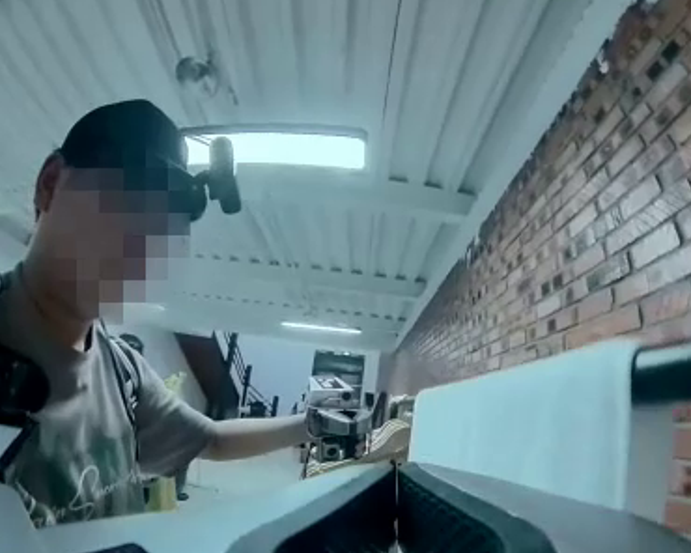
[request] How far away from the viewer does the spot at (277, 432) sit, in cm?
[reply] 50.0 centimetres
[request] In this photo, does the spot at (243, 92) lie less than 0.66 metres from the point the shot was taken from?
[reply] no
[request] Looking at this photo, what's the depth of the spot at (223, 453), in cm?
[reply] 49.0 centimetres
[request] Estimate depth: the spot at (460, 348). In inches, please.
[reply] 54.3 inches
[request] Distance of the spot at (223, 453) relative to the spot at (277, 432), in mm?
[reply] 125 millimetres
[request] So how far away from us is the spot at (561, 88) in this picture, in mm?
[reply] 696 millimetres
